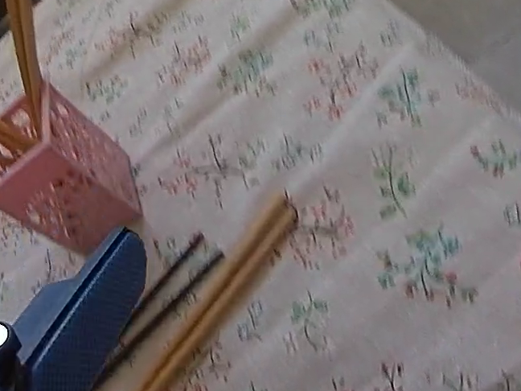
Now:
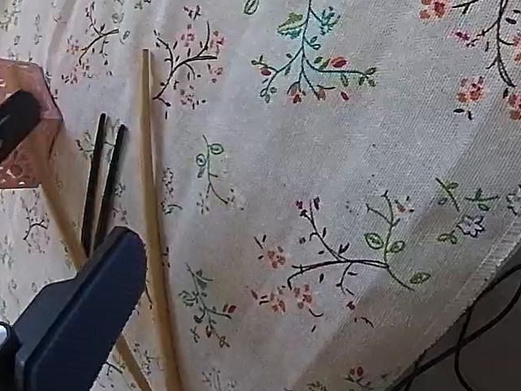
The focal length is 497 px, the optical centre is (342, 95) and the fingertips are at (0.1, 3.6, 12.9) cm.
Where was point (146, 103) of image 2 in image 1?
[253, 244]
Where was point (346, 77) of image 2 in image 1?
[453, 289]
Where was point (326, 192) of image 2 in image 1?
[412, 362]
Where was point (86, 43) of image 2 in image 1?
[200, 165]
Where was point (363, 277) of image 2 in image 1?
out of view
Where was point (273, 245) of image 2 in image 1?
[348, 389]
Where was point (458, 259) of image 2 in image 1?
out of view
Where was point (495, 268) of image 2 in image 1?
out of view
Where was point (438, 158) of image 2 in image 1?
[505, 358]
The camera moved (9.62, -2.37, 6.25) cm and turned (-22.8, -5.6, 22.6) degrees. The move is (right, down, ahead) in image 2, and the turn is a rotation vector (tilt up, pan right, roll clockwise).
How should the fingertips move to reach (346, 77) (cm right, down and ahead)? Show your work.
Same point in image 1: (453, 289)
Lens distortion: too large to triangulate
Estimated depth ~ 18.6 cm
Right of the camera = (x - centre x) * depth / focal length = (346 - 342) * 18.6 / 497 = 0.1 cm
Down from the camera = (y - centre y) * depth / focal length = (77 - 95) * 18.6 / 497 = -0.7 cm
Offset = (right, down, depth) - fingertips = (0.1, -0.7, 18.6) - (0.1, 3.6, 12.9) = (0.0, -4.3, 5.7) cm
Would the fingertips close on that exact spot? no
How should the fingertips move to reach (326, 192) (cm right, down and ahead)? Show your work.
Same point in image 1: (412, 362)
Lens distortion: too large to triangulate
Estimated depth ~ 18.8 cm
Right of the camera = (x - centre x) * depth / focal length = (326 - 342) * 18.8 / 497 = -0.6 cm
Down from the camera = (y - centre y) * depth / focal length = (192 - 95) * 18.8 / 497 = 3.7 cm
Offset = (right, down, depth) - fingertips = (-0.6, 3.7, 18.8) - (0.1, 3.6, 12.9) = (-0.7, 0.1, 5.9) cm
Would the fingertips close on that exact spot? no
